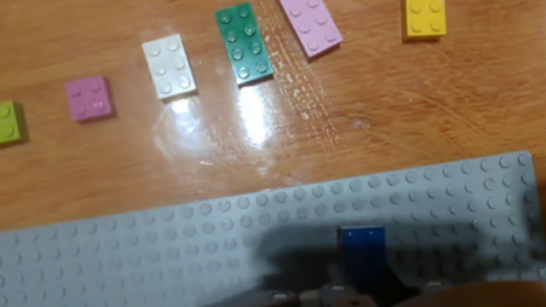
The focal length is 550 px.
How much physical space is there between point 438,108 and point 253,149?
0.082 metres

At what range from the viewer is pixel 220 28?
0.227 metres

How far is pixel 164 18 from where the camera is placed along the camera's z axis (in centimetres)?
23.5

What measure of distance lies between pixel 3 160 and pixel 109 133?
0.045 m

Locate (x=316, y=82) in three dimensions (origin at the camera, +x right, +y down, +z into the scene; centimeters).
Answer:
(1.9, -3.1, 23.5)

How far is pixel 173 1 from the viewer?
23.6cm

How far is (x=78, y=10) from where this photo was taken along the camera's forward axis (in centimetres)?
23.4

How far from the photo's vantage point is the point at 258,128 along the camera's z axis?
0.767 ft

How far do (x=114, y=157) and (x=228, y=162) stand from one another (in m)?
0.048

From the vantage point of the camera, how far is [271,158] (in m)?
0.233

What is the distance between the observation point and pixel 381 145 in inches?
9.24

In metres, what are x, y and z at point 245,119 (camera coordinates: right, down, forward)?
(-0.012, -0.015, 0.234)

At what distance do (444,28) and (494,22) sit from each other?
0.028 meters

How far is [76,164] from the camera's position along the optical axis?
231mm

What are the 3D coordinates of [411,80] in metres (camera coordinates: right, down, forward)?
(0.060, -0.032, 0.237)

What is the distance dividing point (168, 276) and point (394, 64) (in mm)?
131

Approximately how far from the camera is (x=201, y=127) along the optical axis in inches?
9.17

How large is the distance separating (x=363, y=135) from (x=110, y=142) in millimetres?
108
